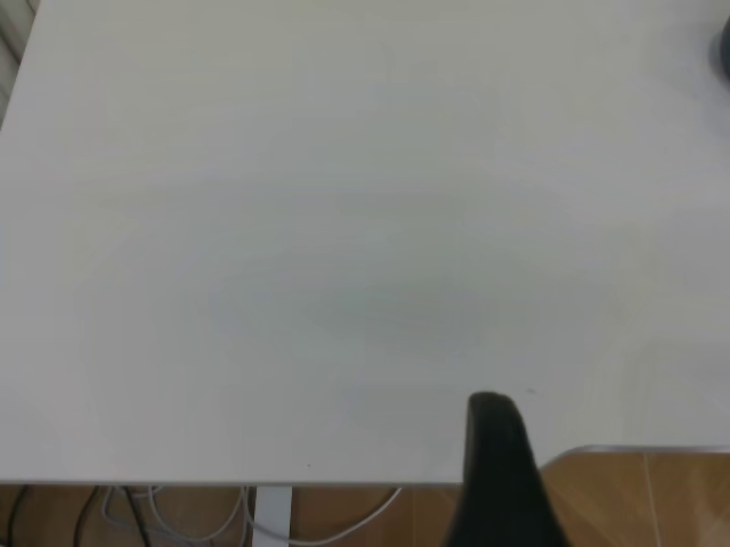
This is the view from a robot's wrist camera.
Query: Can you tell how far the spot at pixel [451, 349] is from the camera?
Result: The spot at pixel [451, 349] sits about 18.6 in away.
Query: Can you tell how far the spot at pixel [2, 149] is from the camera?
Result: The spot at pixel [2, 149] sits about 21.7 in away.
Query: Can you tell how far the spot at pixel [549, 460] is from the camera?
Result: The spot at pixel [549, 460] sits about 17.5 in away.
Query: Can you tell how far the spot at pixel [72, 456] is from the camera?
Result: The spot at pixel [72, 456] sits about 17.7 in away.
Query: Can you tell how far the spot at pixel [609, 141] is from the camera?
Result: The spot at pixel [609, 141] sits about 21.4 in away.
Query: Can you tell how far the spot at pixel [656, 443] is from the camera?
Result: The spot at pixel [656, 443] sits about 17.5 in away.
